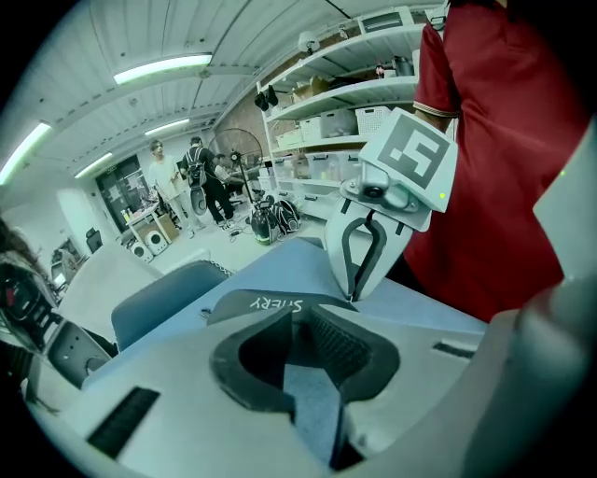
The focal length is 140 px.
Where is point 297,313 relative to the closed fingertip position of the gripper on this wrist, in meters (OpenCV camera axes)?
(-0.011, 0.016, 0.009)

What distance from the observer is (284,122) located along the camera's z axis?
6.558ft

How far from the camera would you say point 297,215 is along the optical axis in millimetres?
1813

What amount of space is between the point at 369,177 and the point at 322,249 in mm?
165

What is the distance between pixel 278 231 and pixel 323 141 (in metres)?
1.099

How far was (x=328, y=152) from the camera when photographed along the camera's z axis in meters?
1.209

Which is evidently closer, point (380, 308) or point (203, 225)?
point (380, 308)

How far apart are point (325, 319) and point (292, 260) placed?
6.15 inches

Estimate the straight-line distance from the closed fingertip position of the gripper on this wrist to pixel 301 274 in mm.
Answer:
106

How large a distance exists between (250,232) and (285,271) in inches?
75.85

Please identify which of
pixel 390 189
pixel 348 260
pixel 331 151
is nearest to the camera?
pixel 390 189

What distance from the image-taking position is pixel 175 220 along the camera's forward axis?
2996 millimetres

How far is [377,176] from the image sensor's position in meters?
0.109

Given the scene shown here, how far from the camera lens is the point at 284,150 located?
66.38 inches

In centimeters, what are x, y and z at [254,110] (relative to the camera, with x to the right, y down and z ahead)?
(-103.9, -286.4, 246.5)

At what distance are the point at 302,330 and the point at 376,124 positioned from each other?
1.322 metres

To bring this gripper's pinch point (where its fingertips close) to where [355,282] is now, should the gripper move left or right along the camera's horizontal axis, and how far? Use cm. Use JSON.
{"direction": "right", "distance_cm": 5.4}

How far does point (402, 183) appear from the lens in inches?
4.20

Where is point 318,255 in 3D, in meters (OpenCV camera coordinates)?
(0.032, 0.032, 0.246)

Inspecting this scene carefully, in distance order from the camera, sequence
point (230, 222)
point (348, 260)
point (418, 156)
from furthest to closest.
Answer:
point (230, 222) → point (348, 260) → point (418, 156)

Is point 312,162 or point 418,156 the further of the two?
point 312,162

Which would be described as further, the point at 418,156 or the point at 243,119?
the point at 243,119

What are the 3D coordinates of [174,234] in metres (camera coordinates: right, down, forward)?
(-2.677, -0.049, 2.431)

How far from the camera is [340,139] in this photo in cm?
108.6

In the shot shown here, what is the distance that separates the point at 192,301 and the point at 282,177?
1.934 metres

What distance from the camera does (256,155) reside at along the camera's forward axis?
271.2cm

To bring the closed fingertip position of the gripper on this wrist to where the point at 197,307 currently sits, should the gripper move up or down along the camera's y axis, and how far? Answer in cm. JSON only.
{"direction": "down", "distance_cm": 5.6}
